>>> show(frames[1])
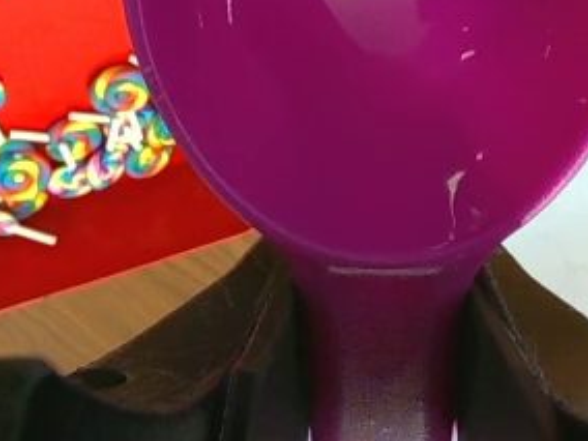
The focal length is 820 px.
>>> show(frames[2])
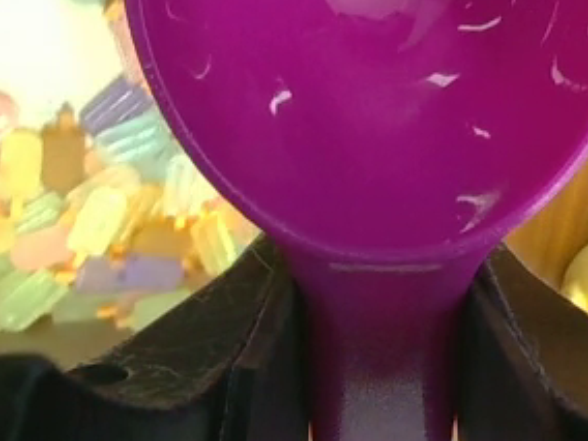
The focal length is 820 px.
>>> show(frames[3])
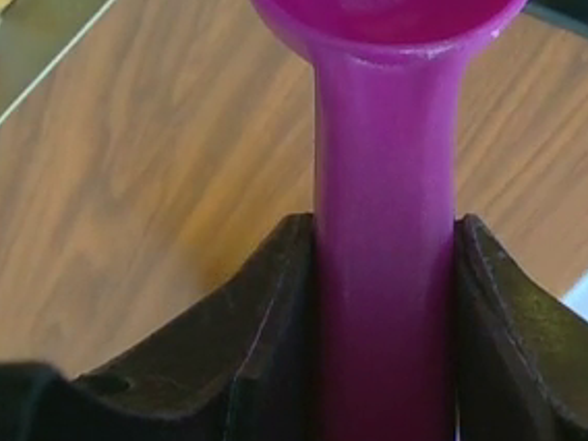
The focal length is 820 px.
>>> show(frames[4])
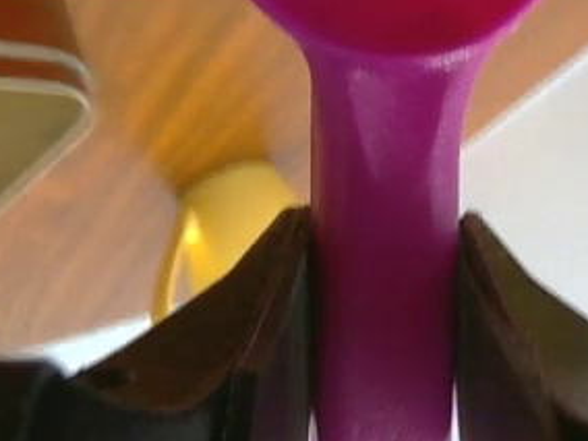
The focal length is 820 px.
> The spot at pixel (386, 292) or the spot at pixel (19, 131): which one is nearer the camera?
Between the spot at pixel (386, 292) and the spot at pixel (19, 131), the one more in the foreground is the spot at pixel (386, 292).
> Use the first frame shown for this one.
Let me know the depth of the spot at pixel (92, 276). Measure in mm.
The spot at pixel (92, 276) appears at a camera distance of 405 mm.
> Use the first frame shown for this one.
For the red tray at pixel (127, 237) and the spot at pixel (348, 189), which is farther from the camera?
Comparing the red tray at pixel (127, 237) with the spot at pixel (348, 189), the object at greater depth is the red tray at pixel (127, 237).
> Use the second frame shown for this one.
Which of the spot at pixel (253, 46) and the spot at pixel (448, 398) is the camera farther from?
Checking the spot at pixel (253, 46) against the spot at pixel (448, 398), the farther from the camera turns out to be the spot at pixel (448, 398).
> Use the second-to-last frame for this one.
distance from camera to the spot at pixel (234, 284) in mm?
The range from the camera to the spot at pixel (234, 284) is 107 mm.
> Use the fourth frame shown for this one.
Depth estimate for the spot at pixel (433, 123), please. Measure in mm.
The spot at pixel (433, 123) lies at roughly 108 mm from the camera.
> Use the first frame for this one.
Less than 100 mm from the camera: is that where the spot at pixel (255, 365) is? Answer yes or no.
yes
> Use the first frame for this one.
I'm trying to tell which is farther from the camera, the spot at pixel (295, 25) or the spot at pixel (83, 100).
From the camera's viewpoint, the farther of the spot at pixel (295, 25) and the spot at pixel (83, 100) is the spot at pixel (83, 100).
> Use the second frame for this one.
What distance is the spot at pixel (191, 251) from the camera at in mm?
Seen from the camera, the spot at pixel (191, 251) lies at a depth of 348 mm.
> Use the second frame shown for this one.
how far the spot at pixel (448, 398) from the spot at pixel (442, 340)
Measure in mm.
Measured in 3D, the distance from the spot at pixel (448, 398) to the spot at pixel (442, 340) is 11 mm.
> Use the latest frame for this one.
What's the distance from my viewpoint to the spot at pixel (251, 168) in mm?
In camera coordinates, the spot at pixel (251, 168) has a depth of 452 mm.
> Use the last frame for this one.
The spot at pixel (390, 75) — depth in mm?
The camera depth at the spot at pixel (390, 75) is 104 mm.
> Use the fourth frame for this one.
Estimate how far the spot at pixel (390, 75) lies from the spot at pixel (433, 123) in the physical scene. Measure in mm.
The real-world distance between the spot at pixel (433, 123) and the spot at pixel (390, 75) is approximately 9 mm.
